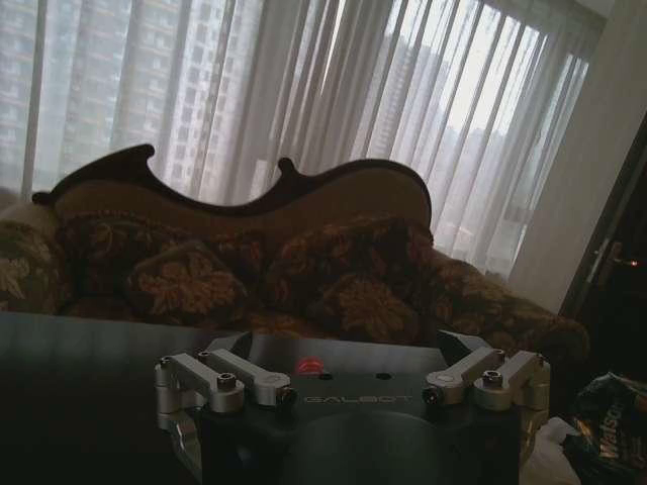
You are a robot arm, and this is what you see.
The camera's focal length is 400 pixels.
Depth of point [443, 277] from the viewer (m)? 1.70 m
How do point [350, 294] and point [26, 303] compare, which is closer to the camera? point [26, 303]
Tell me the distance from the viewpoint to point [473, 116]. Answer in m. 2.67 m
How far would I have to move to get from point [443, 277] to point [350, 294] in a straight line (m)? 0.46 m
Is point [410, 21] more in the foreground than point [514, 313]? no
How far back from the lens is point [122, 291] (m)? 1.31 m
